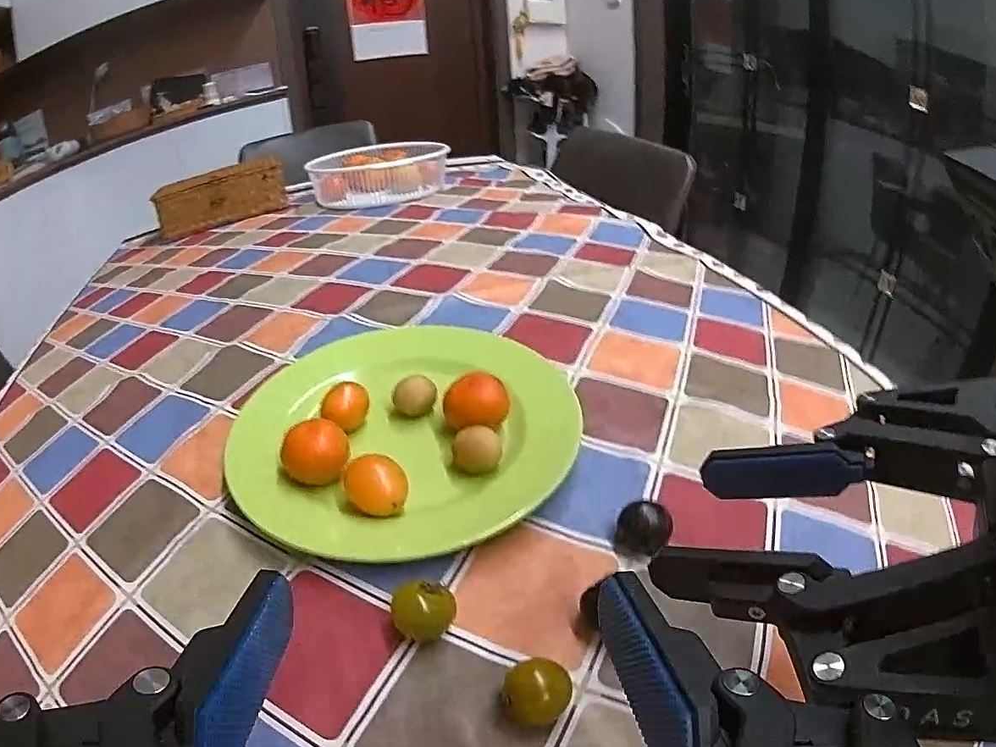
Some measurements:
Out of the green plate and the green tomato seen at (x=420, y=607), closest to the camera is the green tomato.
Judging by eye, the brown round fruit seen at (x=477, y=450) is 11 in from the camera.
The distance from the camera to the white basket is 31 in.
The direct distance between the white basket seen at (x=401, y=179) and the green plate seen at (x=453, y=511) works out to 28 in.
